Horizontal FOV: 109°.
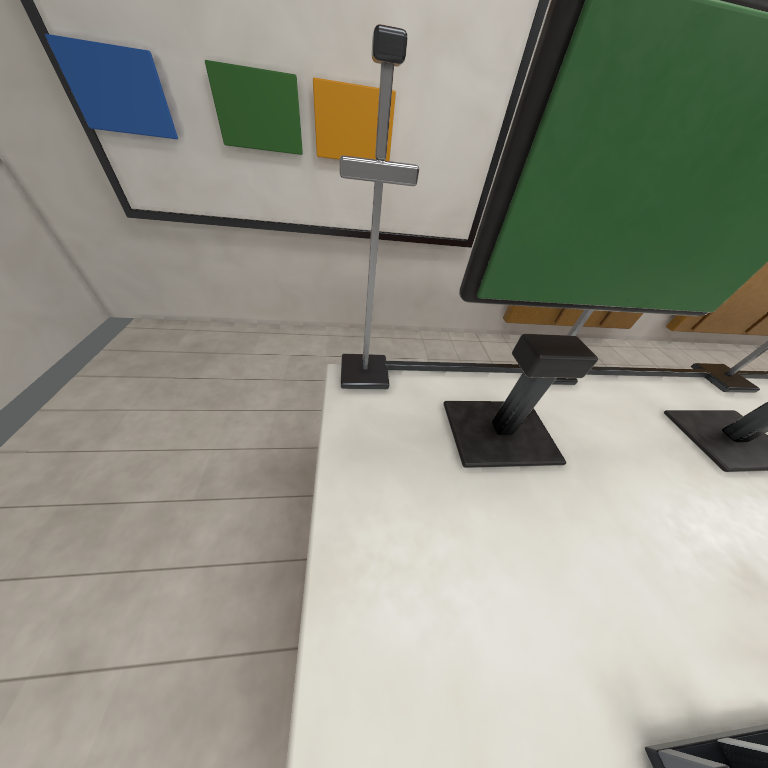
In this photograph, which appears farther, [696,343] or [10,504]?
[696,343]

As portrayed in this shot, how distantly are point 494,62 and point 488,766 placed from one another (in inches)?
101.67

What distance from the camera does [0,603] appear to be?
1.064 metres

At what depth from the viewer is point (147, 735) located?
0.886 m

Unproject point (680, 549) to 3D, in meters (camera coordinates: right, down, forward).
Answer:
(0.778, 0.434, 0.711)

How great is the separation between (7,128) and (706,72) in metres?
3.007

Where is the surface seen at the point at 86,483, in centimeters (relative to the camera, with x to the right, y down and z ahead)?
(-154.3, 51.6, 140.6)

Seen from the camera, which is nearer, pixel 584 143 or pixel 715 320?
pixel 584 143

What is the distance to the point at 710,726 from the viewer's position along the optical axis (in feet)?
1.618

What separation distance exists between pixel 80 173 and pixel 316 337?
1754 millimetres

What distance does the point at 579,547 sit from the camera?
0.688 m

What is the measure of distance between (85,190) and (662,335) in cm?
532.3

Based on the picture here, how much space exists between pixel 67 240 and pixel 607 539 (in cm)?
343.7

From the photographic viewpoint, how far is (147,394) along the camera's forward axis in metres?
1.843

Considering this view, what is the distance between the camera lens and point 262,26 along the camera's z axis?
4.290ft

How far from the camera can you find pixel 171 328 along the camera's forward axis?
7.757 feet

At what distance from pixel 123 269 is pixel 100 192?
528mm

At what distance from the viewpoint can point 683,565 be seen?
26.92 inches

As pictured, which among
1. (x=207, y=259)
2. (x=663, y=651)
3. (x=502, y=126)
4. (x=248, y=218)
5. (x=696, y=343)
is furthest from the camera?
(x=696, y=343)

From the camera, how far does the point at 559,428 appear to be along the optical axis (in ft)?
3.166

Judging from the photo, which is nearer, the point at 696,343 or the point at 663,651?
the point at 663,651

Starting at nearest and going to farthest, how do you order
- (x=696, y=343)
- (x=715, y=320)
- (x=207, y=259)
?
(x=207, y=259) < (x=715, y=320) < (x=696, y=343)

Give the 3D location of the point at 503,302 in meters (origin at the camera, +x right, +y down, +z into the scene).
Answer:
(0.240, -0.164, 0.544)
